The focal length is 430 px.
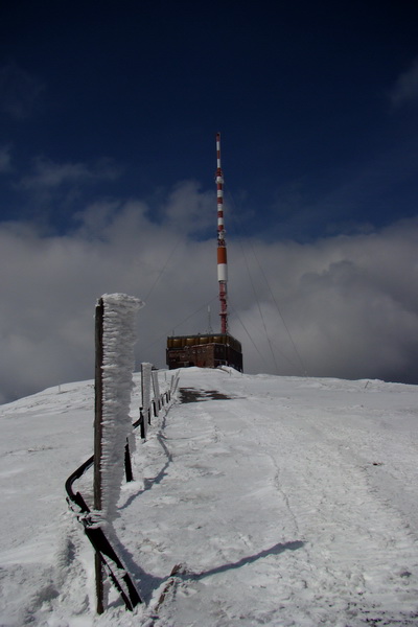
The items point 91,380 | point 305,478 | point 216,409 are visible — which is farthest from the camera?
point 91,380

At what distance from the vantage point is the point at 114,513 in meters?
3.18

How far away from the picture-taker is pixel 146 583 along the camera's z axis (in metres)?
3.35

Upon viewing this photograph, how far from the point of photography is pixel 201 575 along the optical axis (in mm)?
3473

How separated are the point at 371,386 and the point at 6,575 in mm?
25256

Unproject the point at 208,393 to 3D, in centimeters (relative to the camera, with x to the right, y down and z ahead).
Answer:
(-3, 412, 2209)

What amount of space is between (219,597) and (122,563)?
30.4 inches

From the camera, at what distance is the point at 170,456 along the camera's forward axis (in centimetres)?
761

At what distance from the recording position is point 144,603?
3.06 m

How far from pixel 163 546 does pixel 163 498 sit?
1.33m

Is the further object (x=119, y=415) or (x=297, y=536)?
(x=297, y=536)

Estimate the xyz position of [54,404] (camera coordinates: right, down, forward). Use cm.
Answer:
(-729, 433, 2030)

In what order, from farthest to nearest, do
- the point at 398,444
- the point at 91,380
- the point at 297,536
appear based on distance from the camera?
the point at 91,380
the point at 398,444
the point at 297,536

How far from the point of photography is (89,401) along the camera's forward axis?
20.4 metres

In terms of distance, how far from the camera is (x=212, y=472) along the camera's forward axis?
21.3 ft

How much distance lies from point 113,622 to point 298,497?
2.83 metres

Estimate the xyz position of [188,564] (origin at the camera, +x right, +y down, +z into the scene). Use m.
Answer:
(-0.17, 2.14, 3.65)

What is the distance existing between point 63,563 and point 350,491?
3.43 m

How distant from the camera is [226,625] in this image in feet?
9.25

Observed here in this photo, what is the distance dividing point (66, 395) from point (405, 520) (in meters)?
22.2

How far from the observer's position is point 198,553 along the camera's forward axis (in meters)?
3.85

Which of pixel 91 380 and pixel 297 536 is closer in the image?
pixel 297 536

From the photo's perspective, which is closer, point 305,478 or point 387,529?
point 387,529
